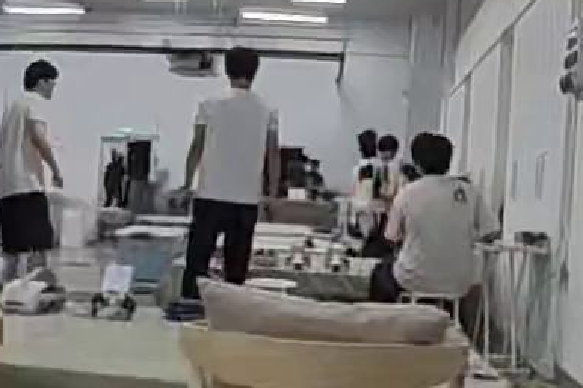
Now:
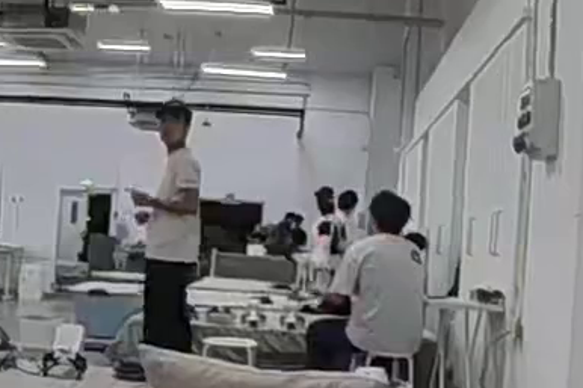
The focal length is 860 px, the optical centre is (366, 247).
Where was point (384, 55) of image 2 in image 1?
out of view
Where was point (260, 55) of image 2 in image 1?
out of view
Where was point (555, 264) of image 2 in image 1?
out of view
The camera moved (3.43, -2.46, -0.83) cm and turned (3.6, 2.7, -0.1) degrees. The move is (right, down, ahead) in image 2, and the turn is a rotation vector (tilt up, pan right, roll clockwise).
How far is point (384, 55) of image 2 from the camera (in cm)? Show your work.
Same point in image 1: out of view, so can't triangulate
Estimated depth ≈ 776.0 cm
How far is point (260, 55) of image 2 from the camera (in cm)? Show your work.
Same point in image 1: out of view, so can't triangulate
Estimated depth ≈ 770.8 cm
